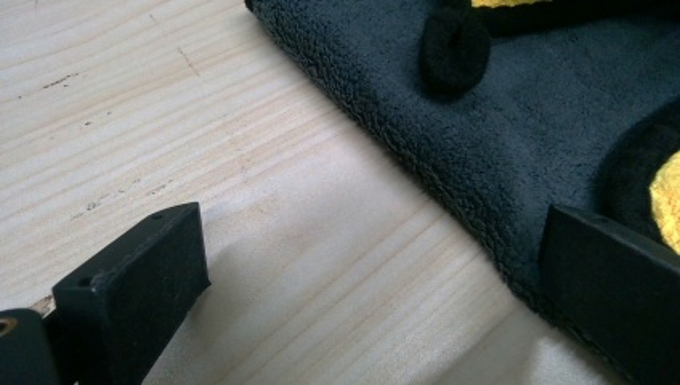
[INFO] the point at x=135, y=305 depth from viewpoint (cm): 6.3
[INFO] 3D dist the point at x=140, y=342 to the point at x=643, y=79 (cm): 16.9
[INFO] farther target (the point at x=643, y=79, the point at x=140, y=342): point at x=643, y=79
